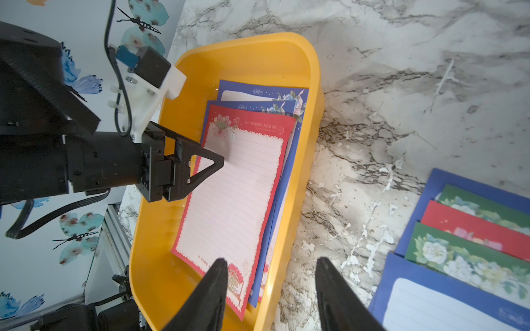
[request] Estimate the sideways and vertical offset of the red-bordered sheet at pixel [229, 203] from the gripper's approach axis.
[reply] left 5.7 centimeters, down 8.3 centimeters
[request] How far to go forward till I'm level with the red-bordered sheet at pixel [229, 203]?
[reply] 15.8 centimeters
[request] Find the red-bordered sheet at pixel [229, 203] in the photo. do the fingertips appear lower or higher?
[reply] lower
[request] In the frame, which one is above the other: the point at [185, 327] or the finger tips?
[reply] the finger tips
